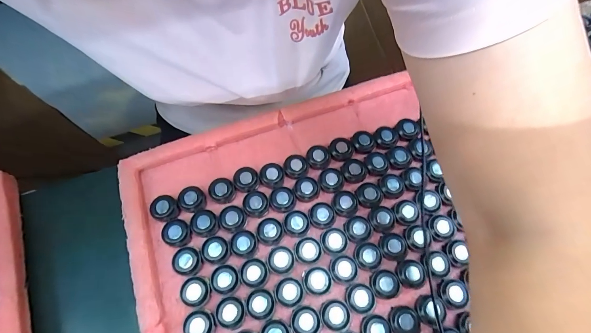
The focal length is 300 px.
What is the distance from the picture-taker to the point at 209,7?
0.831 feet

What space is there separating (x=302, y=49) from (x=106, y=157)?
32.06 inches

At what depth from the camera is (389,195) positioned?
34.7cm

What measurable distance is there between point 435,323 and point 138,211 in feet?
1.076

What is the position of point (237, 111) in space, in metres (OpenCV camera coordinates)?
(-0.088, -0.083, 0.451)

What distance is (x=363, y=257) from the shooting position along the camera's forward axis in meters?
0.315

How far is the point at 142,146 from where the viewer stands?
1.110m

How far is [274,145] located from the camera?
0.374 m

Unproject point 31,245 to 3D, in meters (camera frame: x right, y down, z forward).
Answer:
(-0.289, 0.086, 0.324)

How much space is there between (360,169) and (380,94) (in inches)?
4.86

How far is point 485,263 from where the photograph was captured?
18.2 centimetres

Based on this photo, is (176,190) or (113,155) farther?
(113,155)

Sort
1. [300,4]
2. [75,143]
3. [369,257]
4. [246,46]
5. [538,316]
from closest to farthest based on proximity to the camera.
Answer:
[538,316] → [300,4] → [246,46] → [369,257] → [75,143]

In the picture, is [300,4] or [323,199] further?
[323,199]

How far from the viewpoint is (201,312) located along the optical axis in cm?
28.9

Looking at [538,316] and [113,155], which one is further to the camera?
[113,155]

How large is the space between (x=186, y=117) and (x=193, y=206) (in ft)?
0.602

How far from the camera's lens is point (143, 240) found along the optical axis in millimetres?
312

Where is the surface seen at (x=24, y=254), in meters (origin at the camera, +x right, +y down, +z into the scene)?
(-0.289, 0.093, 0.316)

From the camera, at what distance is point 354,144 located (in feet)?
1.208

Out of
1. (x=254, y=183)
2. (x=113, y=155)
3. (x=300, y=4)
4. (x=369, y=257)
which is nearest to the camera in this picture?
(x=300, y=4)

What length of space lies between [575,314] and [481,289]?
1.90 inches

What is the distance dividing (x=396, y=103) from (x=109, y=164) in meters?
0.828
